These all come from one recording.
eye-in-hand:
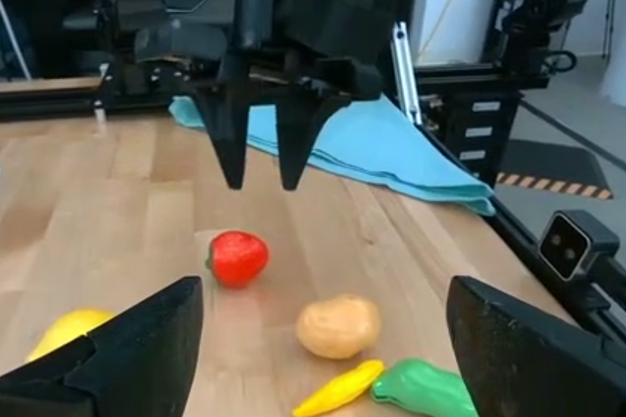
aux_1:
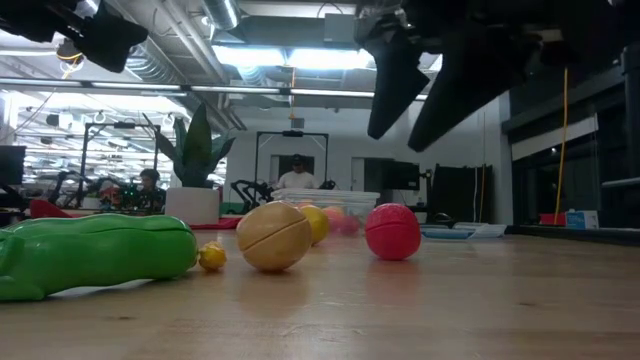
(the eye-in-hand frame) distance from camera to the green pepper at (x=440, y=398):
28.0 cm.
